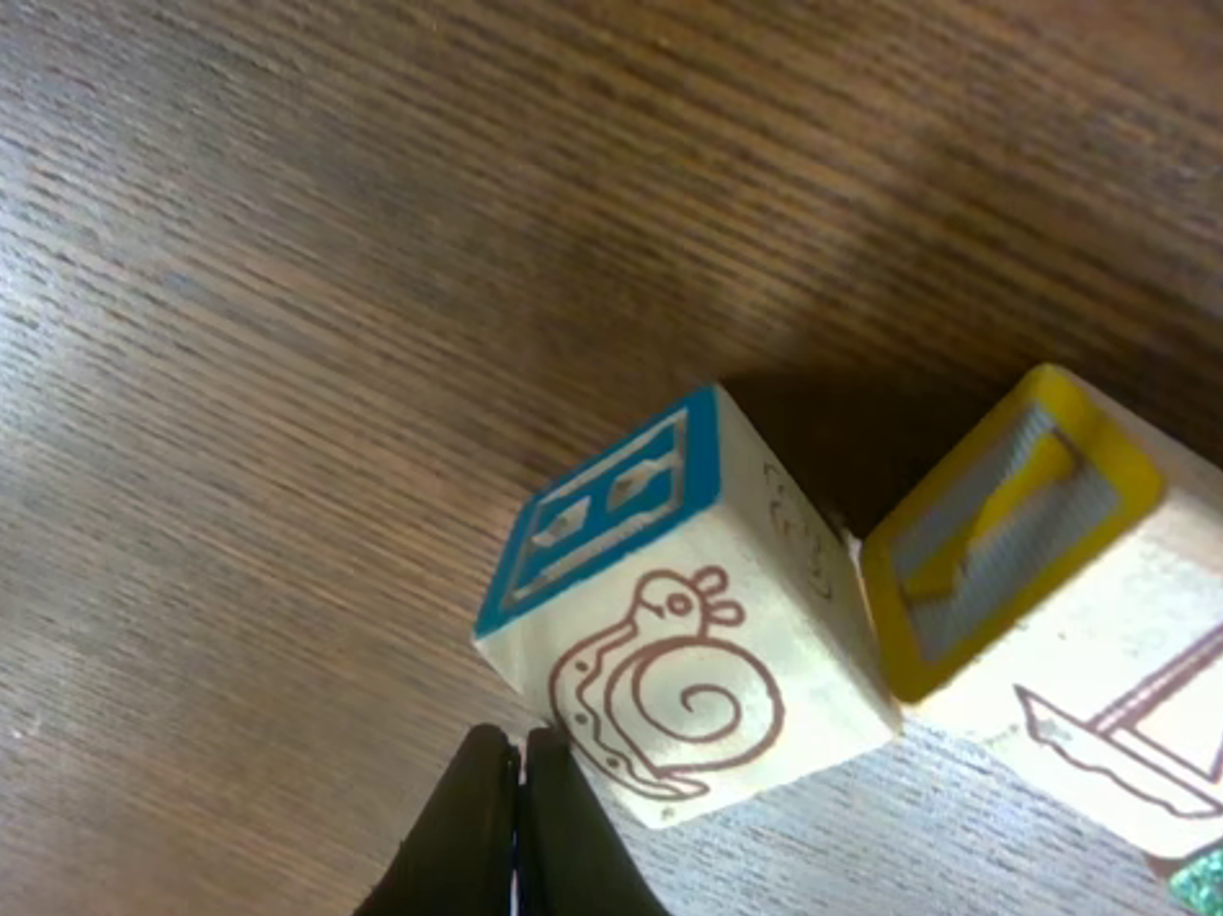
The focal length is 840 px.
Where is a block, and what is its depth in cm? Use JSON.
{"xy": [669, 630], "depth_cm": 7.8}
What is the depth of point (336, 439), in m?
0.110
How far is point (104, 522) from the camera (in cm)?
12.5
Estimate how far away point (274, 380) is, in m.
0.108
